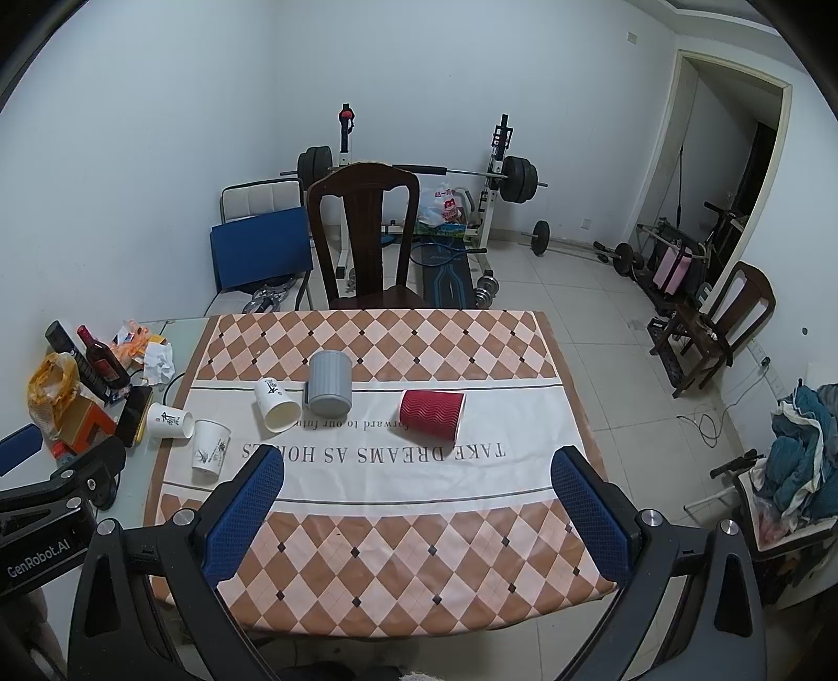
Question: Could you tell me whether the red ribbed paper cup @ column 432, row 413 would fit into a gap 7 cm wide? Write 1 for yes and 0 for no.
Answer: 0

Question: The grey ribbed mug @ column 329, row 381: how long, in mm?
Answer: approximately 107 mm

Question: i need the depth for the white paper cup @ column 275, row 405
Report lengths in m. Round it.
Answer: approximately 0.44 m

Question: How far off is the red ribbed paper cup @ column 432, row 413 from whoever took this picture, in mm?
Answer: approximately 449 mm

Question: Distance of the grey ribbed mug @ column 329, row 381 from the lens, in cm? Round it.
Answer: approximately 47 cm

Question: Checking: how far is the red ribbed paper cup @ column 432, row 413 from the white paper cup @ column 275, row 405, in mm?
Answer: approximately 229 mm

